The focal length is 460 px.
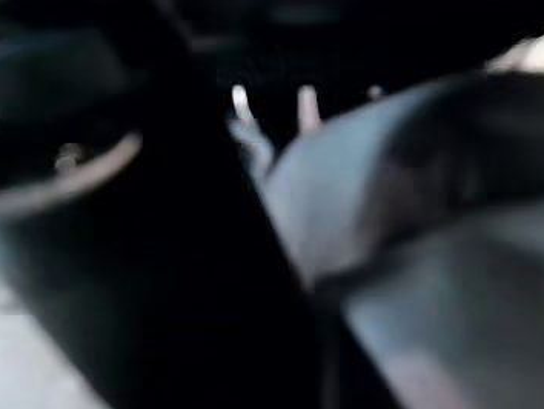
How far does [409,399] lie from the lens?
0.234 feet

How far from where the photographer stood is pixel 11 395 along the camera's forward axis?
10.3 centimetres

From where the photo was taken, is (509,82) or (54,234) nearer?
(54,234)

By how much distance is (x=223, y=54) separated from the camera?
0.232 ft

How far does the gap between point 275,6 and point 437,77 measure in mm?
35

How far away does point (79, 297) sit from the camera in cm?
6.7

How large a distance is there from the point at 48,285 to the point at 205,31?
0.040m

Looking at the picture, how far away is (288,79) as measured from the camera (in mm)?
77

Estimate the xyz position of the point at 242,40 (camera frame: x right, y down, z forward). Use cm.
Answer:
(-0.4, -2.4, 6.8)

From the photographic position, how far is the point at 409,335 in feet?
0.250

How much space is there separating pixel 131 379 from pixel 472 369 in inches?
2.03

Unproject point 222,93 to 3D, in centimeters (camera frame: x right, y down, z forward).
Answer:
(-0.8, -1.8, 7.6)

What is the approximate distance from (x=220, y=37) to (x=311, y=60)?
1.4 centimetres

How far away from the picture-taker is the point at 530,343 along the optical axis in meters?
0.066

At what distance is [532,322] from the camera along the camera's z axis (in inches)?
2.67

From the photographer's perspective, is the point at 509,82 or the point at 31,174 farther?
the point at 509,82

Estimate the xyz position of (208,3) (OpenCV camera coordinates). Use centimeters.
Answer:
(-0.8, -2.6, 6.1)

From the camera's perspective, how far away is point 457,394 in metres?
0.067

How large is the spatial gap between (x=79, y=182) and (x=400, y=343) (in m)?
0.054

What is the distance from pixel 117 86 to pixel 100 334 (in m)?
0.034
